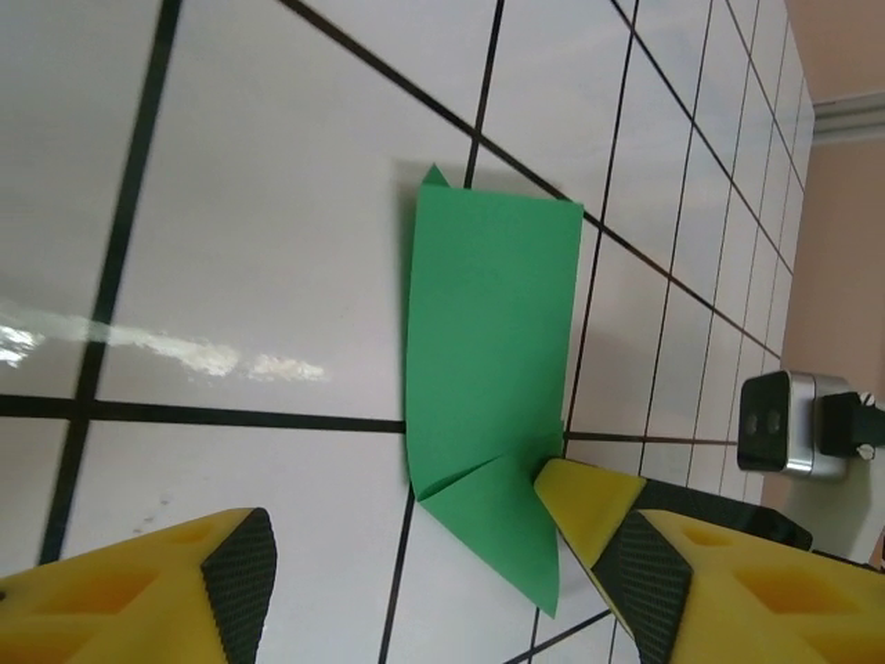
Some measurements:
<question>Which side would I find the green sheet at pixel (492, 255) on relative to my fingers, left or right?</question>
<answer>right</answer>
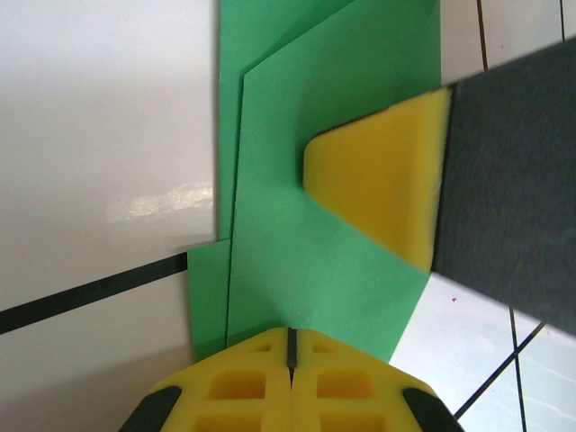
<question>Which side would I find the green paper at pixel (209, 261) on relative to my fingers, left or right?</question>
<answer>left</answer>
